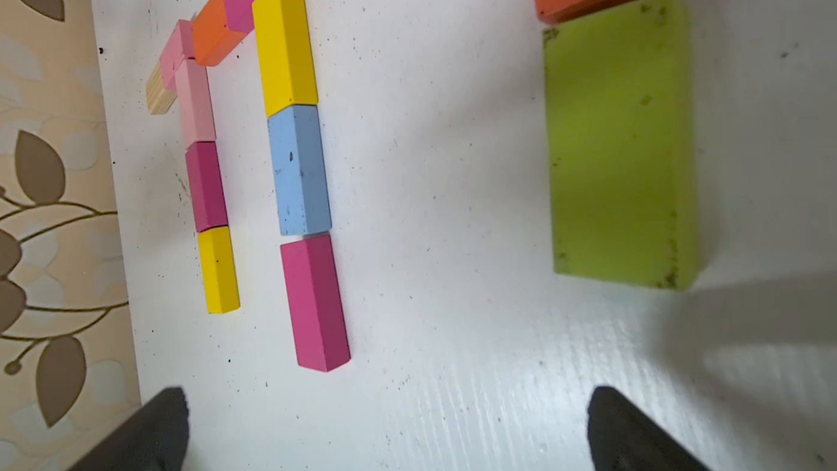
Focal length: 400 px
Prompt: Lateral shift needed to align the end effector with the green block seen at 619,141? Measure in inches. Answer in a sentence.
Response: The off-center distance of the green block seen at 619,141 from the gripper centerline is 2.2 inches to the right.

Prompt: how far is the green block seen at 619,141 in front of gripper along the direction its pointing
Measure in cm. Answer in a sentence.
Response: The green block seen at 619,141 lies ahead of the gripper tips, along the gripper axis, by 2.9 centimeters.

